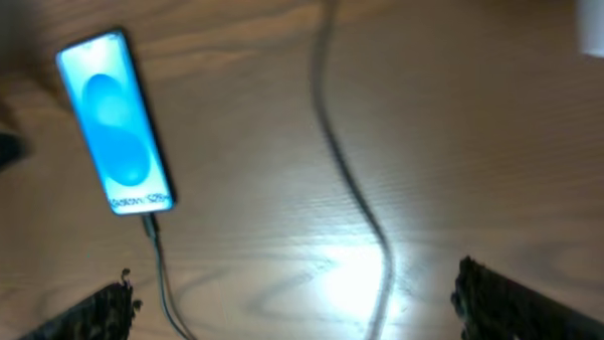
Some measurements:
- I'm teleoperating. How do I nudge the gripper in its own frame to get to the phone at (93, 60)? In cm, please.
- 15.9 cm left, 4.9 cm up and 21.9 cm forward to reach the phone at (93, 60).
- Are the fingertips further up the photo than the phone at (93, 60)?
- No.
